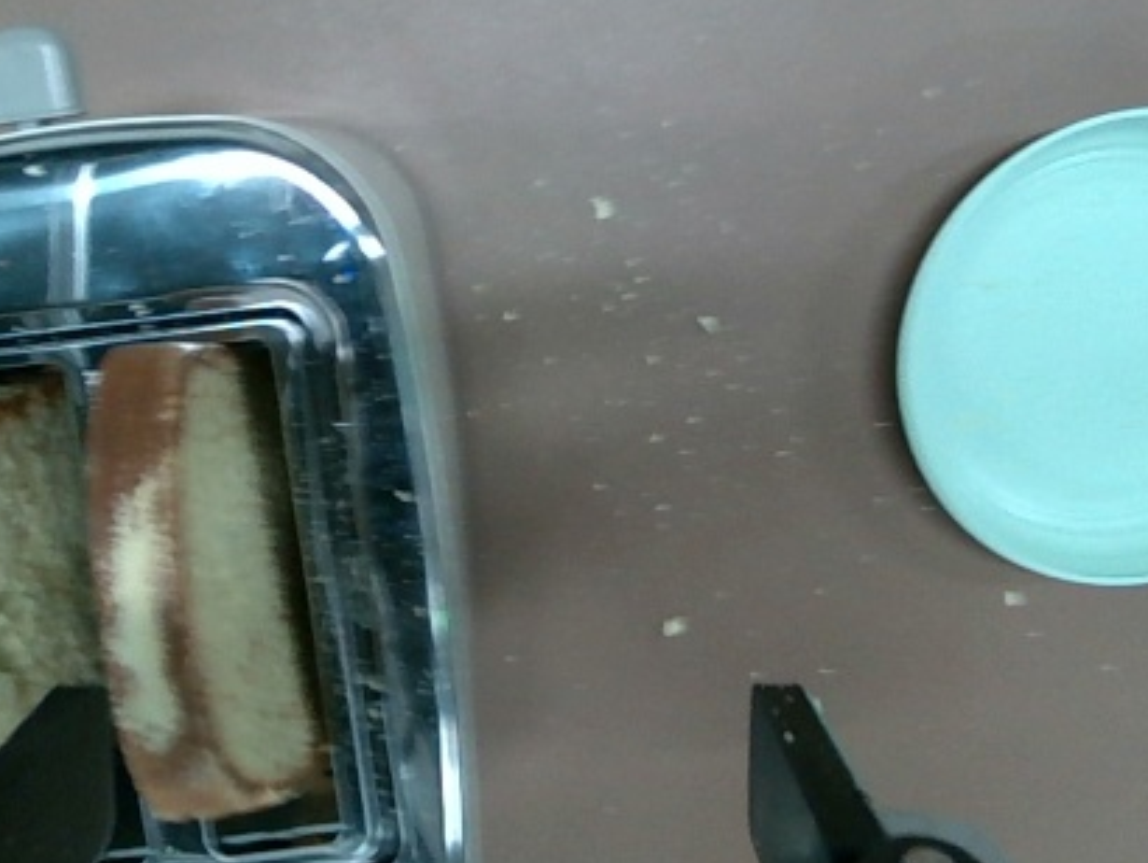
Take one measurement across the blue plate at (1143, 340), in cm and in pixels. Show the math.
True size: about 19.9 cm
Edge pixels: (1141, 110), (1141, 581)
Size in pixels = 581 - 110 = 471 px
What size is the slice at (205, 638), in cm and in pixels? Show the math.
True size: about 11.1 cm
Edge pixels: (168, 346), (228, 813)
Size in pixels = sqrt((228 - 168)^2 + (813 - 346)^2) = 471 px
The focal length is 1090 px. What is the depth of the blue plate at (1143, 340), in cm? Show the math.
Depth = focal length * true size / size in pixels = 1090 * 19.9 / 471 = 46.1 cm
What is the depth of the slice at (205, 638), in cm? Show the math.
Depth = focal length * true size / size in pixels = 1090 * 11.1 / 471 = 25.7 cm
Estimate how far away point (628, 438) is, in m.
0.460
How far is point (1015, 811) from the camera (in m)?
0.491
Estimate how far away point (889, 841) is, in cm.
11.1
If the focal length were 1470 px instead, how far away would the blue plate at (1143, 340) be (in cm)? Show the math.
Depth = focal length * true size / size in pixels = 1470 * 19.9 / 471 = 62.1 cm
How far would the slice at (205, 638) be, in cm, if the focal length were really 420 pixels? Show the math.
Depth = focal length * true size / size in pixels = 420 * 11.1 / 471 = 9.9 cm
